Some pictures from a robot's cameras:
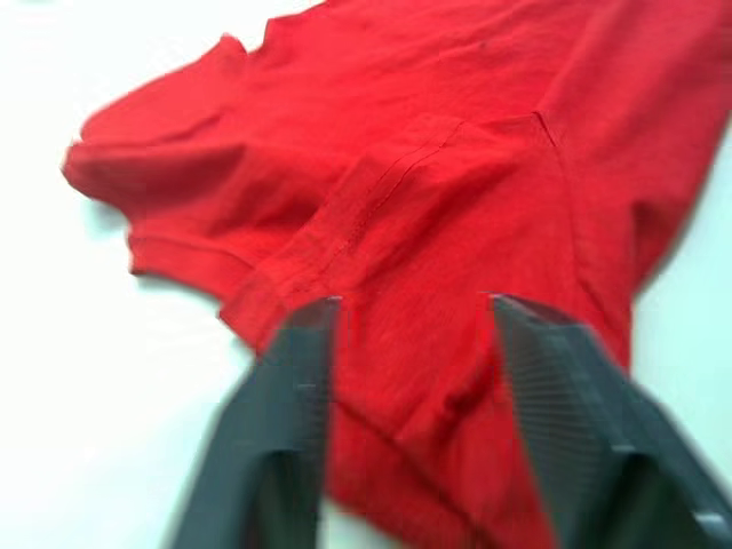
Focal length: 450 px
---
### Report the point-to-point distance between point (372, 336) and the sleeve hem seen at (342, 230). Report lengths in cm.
~4.1 cm.

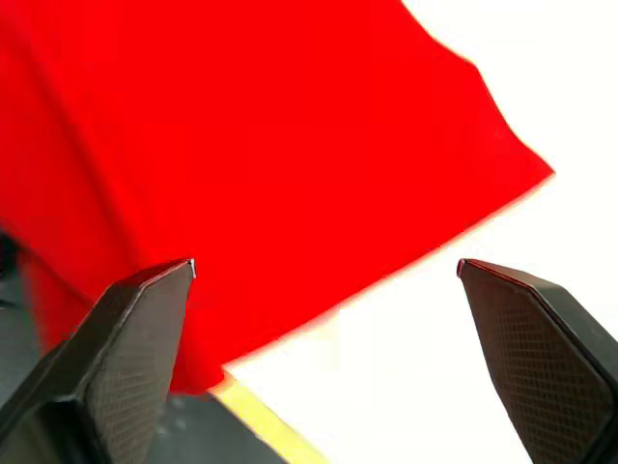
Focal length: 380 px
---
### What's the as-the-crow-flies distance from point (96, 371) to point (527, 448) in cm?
~8.1 cm.

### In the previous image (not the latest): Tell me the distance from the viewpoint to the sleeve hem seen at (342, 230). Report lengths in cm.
~16.0 cm.

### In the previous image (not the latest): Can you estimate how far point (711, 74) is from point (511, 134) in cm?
~8.4 cm.

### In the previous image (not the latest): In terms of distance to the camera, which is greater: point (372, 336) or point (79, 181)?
Point (79, 181).

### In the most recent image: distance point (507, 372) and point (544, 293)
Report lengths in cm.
~2.1 cm.

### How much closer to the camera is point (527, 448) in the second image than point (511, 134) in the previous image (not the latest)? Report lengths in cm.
9.5 cm.

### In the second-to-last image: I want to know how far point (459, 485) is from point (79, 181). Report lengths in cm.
~21.1 cm.

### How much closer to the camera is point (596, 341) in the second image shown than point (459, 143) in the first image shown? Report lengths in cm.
11.0 cm.

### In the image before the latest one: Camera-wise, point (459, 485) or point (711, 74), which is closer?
Point (459, 485).

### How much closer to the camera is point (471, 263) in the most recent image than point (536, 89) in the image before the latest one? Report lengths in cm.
8.7 cm.

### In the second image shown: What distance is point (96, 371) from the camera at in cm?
~5.6 cm.

